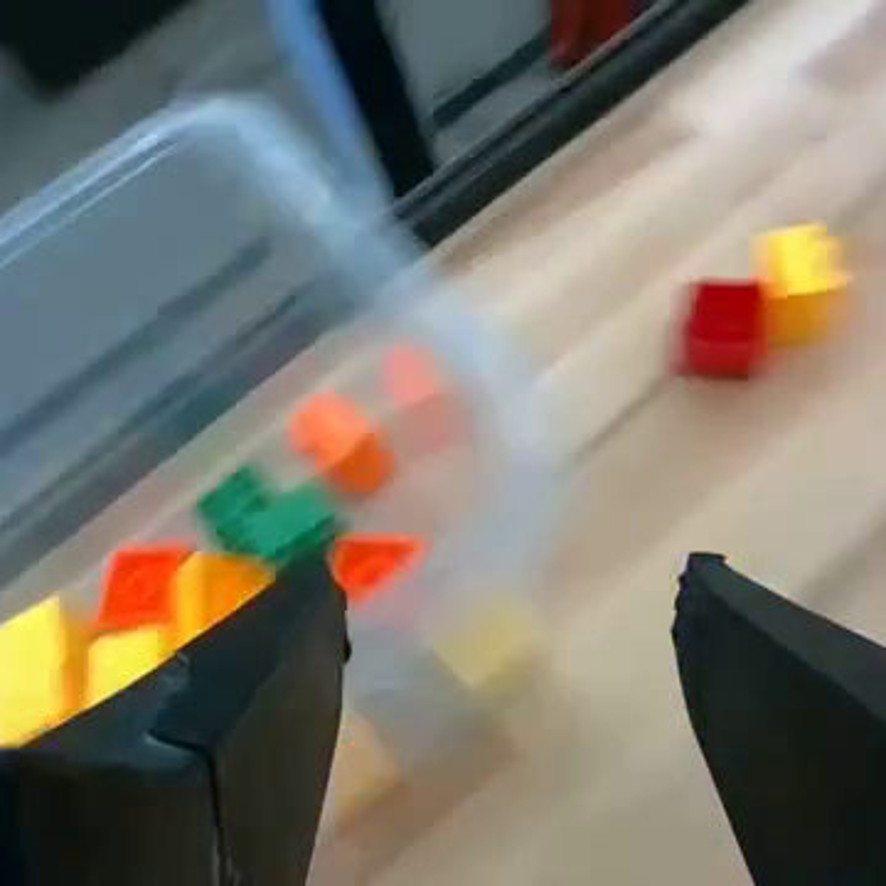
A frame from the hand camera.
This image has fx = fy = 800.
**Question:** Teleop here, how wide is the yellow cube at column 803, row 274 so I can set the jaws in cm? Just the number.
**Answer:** 2.8

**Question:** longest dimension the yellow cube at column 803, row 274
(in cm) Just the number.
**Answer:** 4.3

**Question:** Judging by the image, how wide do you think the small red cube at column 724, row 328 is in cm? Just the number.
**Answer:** 2.9

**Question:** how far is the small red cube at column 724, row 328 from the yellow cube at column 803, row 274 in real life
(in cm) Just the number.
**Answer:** 3.3

